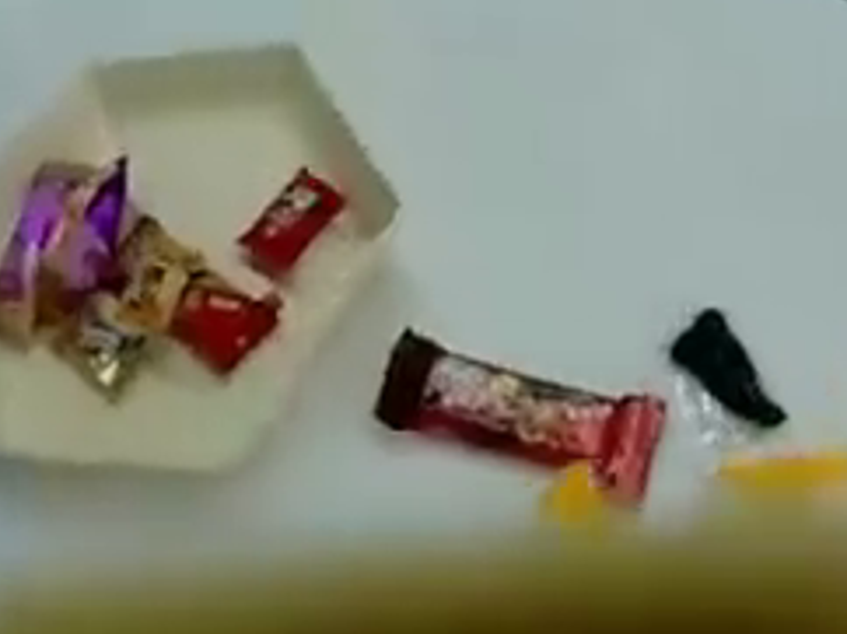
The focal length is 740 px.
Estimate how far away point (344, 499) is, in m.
0.24
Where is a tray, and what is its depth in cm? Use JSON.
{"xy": [218, 127], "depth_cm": 32.8}
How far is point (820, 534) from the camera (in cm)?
22.7
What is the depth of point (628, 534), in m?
0.23
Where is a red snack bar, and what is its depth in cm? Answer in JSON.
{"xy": [474, 401], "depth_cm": 24.5}
